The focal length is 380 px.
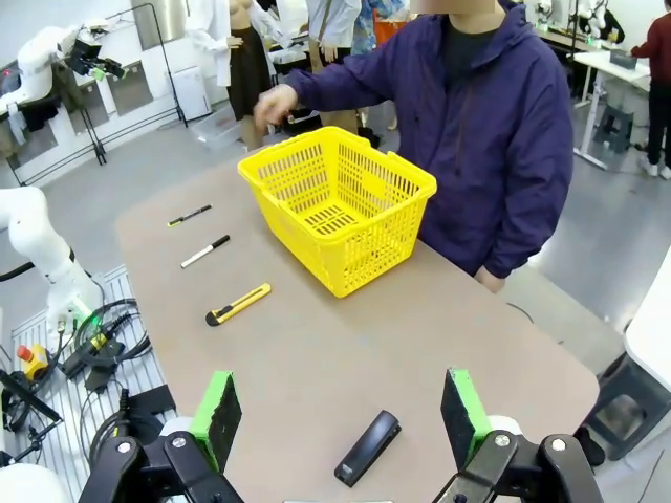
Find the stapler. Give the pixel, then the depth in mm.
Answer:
[367,447], 473 mm

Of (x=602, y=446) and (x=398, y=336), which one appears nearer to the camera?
(x=398, y=336)

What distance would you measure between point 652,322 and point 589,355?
1.108 meters

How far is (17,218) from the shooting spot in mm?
681

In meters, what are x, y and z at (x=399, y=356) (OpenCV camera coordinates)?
(0.108, 0.162, 0.622)

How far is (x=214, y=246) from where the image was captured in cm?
87.2

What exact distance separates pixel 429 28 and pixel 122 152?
4.038 metres

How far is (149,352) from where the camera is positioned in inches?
33.17

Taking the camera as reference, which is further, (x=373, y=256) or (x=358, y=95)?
(x=358, y=95)

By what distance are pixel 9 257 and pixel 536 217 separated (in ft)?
12.854

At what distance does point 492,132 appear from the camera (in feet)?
2.057

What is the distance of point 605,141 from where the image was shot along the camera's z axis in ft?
9.459

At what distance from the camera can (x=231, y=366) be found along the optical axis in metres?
0.638

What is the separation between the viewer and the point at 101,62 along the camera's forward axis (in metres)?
0.752

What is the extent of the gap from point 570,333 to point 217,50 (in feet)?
8.164

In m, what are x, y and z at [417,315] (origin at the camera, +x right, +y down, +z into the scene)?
(0.149, 0.101, 0.678)

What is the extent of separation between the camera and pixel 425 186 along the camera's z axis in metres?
0.666

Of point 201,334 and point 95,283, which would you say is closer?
point 201,334
